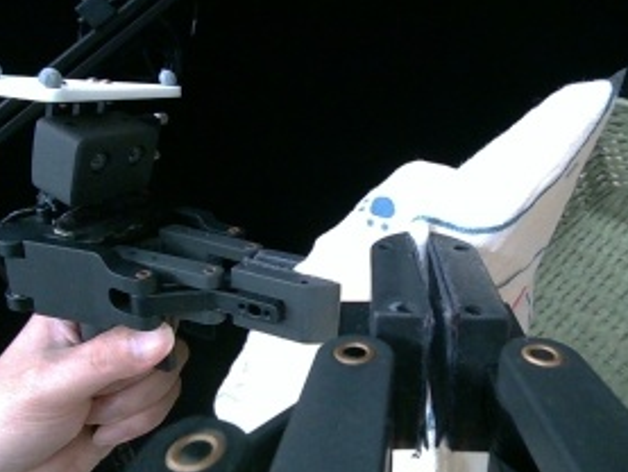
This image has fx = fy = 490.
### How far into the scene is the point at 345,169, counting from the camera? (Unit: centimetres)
About 102.8 centimetres.

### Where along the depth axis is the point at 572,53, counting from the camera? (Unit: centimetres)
Roughly 111.3 centimetres from the viewpoint.

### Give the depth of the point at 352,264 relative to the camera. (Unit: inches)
Close to 6.9 inches.

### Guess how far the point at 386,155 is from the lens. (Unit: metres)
Looks like 1.050 metres.

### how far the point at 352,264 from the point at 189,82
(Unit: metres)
0.783 metres

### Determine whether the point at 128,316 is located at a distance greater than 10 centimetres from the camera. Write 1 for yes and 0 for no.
1

